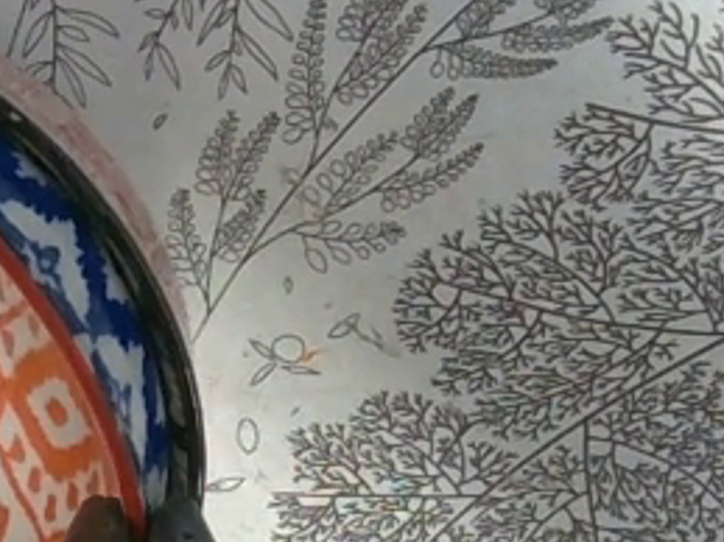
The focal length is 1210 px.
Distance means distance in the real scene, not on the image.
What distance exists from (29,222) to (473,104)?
0.287 ft

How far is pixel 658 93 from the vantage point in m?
0.19

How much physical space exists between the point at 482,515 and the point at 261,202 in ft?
0.23

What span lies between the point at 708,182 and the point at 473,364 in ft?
0.15

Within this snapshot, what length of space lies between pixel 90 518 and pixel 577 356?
4.03 inches

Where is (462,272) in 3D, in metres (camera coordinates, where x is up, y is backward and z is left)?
(-0.001, -0.203, -0.015)

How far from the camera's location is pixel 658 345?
0.20 m

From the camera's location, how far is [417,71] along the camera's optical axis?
0.19 m

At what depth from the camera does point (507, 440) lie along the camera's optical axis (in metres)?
0.21

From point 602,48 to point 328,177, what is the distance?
0.04 m

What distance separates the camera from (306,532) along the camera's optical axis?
228 millimetres

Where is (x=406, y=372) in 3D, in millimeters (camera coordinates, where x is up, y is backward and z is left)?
(-18, -212, -7)

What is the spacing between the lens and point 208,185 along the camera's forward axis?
0.20 m

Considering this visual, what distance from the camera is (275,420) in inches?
8.60

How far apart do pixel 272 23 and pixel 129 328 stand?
73 mm

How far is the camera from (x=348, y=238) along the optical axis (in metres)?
0.20

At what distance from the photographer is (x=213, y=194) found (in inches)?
7.92

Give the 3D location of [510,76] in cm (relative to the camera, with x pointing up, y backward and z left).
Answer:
(2.8, -18.9, -2.1)
